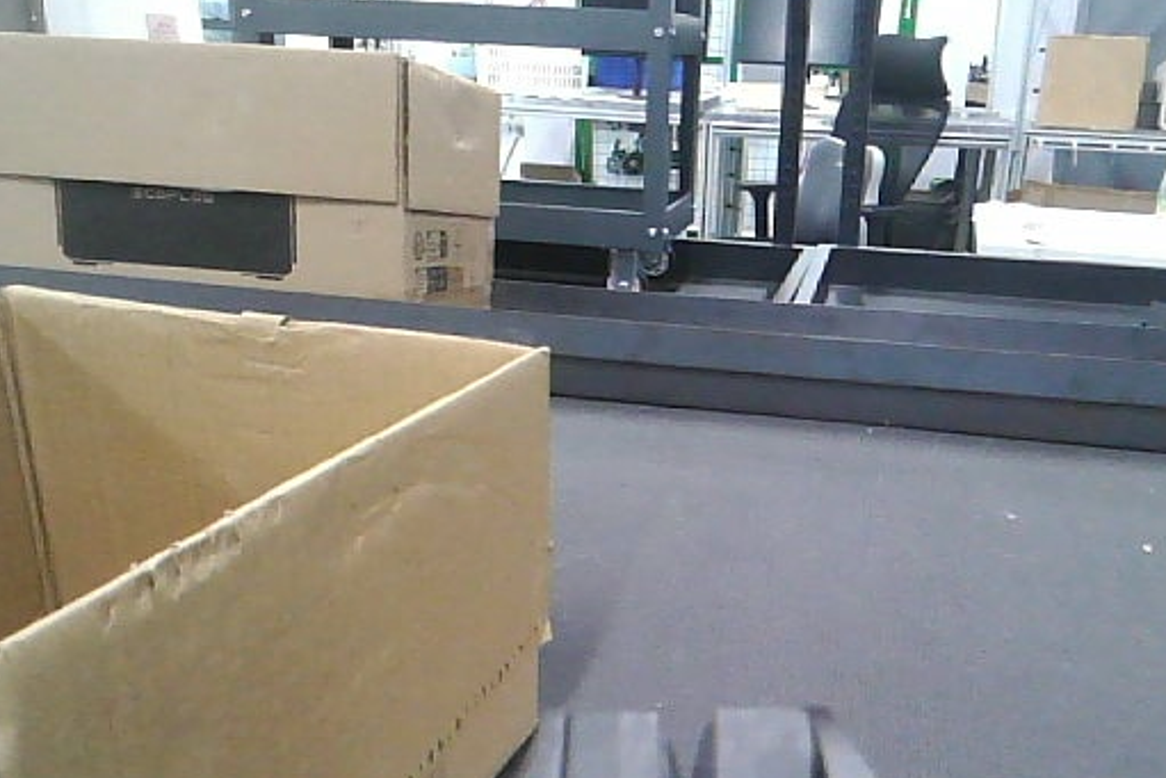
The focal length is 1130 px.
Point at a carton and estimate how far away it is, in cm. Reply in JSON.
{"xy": [306, 169], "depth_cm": 103.9}
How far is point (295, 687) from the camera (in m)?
0.34
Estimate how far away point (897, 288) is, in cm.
179.2
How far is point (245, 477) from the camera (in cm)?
55.7
